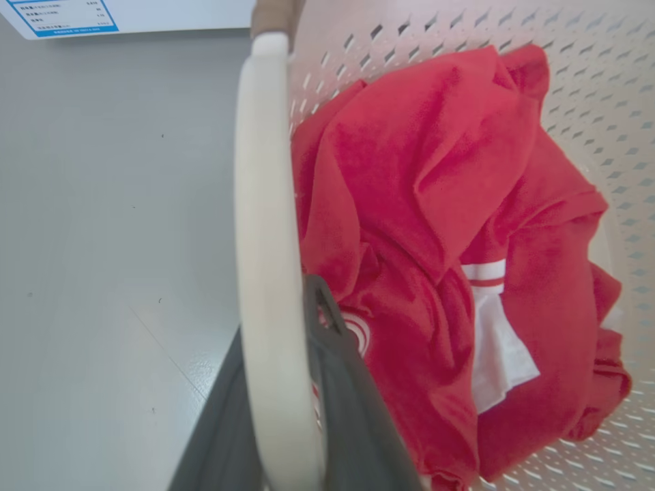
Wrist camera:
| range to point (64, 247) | 20.1 cm |
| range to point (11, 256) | 19.6 cm |
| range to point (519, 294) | 15.2 cm |
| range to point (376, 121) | 14.8 cm |
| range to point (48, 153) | 20.8 cm |
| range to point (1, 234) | 19.7 cm |
